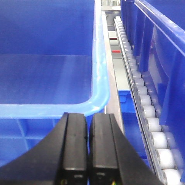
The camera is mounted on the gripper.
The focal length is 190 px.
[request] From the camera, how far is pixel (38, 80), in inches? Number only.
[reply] 17.5
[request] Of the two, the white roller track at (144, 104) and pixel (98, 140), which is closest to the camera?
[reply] pixel (98, 140)
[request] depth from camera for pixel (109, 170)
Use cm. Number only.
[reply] 7.4
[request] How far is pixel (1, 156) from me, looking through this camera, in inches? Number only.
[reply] 7.1
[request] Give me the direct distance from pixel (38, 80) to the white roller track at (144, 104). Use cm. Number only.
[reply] 24.5
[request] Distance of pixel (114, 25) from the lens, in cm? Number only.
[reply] 89.1
